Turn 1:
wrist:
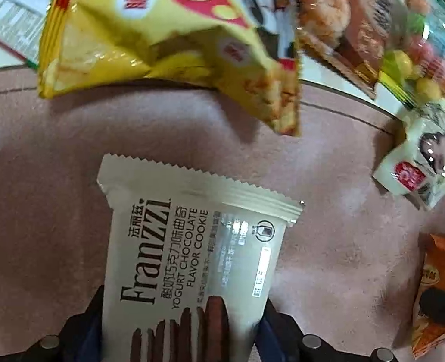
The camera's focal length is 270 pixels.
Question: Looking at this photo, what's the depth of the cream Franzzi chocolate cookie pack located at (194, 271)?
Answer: about 0.092 meters

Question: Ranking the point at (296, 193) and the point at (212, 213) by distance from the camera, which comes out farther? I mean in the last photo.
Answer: the point at (296, 193)

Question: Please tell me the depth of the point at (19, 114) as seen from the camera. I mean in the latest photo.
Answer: about 0.092 meters

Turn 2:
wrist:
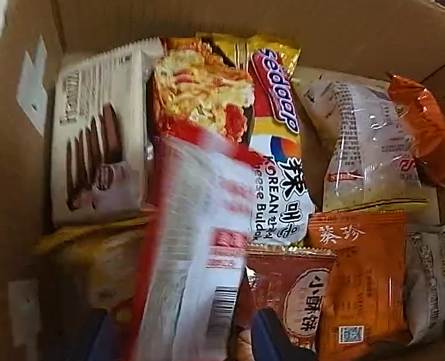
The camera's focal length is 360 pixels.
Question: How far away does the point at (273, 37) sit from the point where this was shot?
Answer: about 0.241 meters

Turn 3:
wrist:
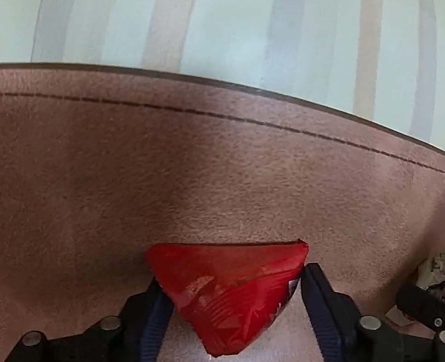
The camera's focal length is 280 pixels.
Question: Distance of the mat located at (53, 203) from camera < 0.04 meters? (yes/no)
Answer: no

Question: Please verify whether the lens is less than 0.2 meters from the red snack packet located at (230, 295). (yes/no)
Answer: yes

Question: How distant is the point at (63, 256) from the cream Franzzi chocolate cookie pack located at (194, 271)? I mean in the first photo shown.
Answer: about 0.063 meters

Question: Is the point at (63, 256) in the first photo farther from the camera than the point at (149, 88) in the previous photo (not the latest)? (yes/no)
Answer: no

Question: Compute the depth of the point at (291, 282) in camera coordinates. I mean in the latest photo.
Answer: about 0.104 meters

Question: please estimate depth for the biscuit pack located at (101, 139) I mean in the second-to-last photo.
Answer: about 0.189 meters

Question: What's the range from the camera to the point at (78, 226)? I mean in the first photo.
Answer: about 0.104 meters

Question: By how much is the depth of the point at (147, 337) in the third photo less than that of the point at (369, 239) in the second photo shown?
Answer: 0.150 meters

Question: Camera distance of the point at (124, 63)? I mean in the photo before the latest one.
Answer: about 0.196 meters

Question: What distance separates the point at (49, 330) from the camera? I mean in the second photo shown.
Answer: about 0.171 meters

